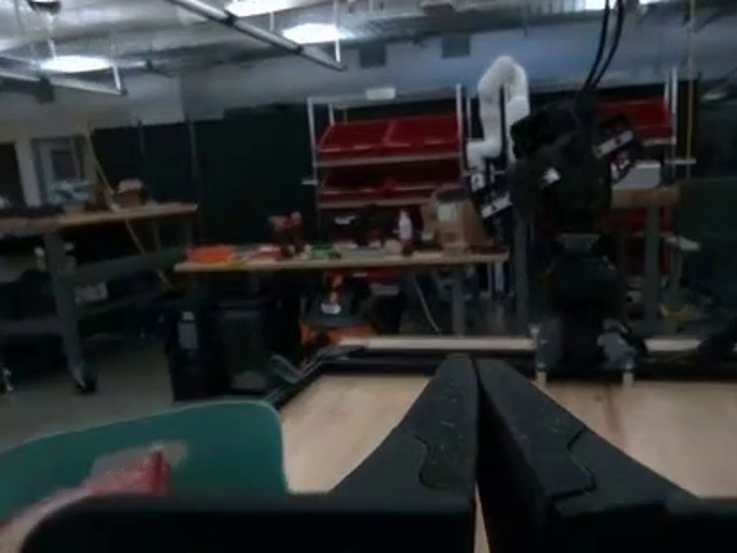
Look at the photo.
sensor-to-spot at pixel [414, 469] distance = 0.06 m
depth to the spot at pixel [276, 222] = 3.48 m
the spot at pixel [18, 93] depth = 5.24 m
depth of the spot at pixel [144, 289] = 4.21 m
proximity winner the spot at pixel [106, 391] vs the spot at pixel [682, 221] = The spot at pixel [682, 221]
